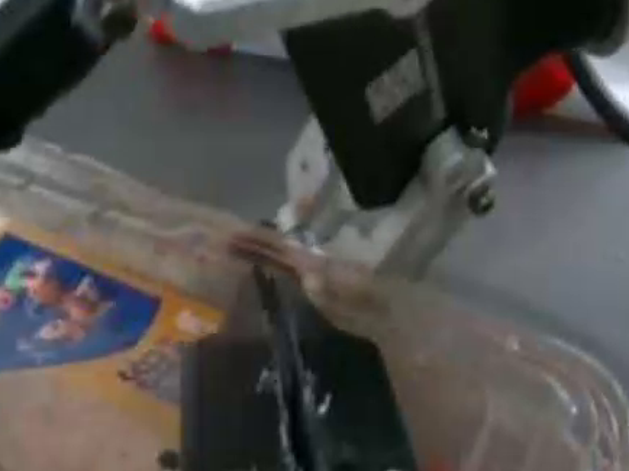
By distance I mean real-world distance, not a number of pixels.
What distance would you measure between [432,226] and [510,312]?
3.50 inches

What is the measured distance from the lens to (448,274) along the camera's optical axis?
0.259 m

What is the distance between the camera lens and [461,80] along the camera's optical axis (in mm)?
146

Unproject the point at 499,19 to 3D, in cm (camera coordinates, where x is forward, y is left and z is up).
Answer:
(14.2, -3.4, 3.0)

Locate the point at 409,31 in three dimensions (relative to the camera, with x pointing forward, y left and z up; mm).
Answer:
(136, -16, 28)

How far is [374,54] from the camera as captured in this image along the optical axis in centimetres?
13.6

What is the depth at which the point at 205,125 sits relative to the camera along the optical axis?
0.347m

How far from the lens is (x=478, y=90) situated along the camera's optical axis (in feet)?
0.489

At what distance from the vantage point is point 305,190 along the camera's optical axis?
18.5 cm

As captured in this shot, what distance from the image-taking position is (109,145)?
326 millimetres

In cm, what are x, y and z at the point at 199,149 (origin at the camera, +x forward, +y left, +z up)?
(32.7, 5.4, 3.0)

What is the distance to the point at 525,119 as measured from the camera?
36.2 cm

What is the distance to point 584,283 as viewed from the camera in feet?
0.846

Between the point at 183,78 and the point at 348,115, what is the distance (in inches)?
10.62
